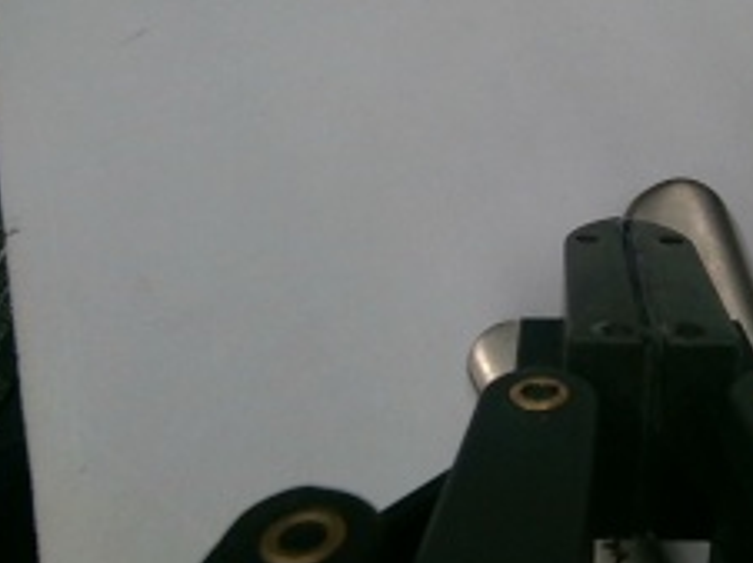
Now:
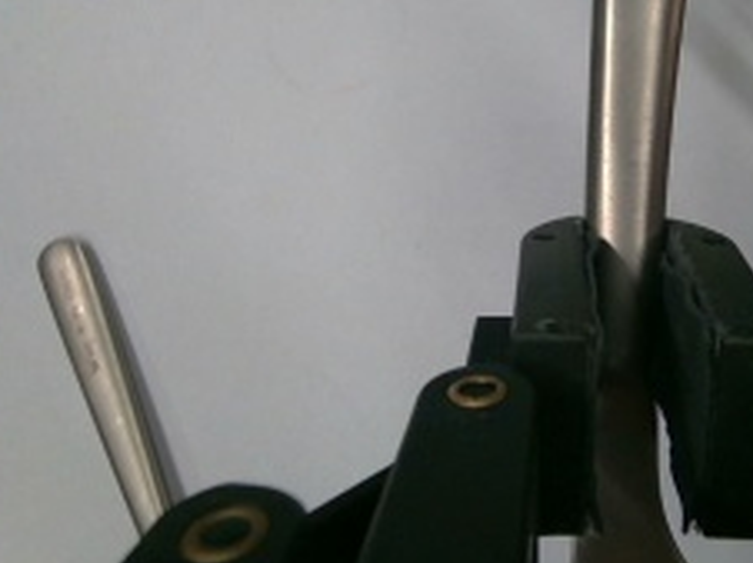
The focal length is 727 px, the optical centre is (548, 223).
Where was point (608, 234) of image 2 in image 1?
moved
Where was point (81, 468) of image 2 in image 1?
out of view
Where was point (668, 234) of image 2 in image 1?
on the gripper
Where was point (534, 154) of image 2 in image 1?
out of view
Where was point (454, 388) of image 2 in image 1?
on the gripper
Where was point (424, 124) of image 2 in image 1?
out of view
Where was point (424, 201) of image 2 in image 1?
out of view
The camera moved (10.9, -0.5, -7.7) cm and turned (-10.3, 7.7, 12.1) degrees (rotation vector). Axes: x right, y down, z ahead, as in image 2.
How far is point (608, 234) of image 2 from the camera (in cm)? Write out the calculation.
In image 1: it moved, so can't triangulate
Depth ≈ 9.3 cm
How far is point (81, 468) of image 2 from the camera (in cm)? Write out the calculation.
In image 1: out of view, so can't triangulate
Depth ≈ 17.4 cm
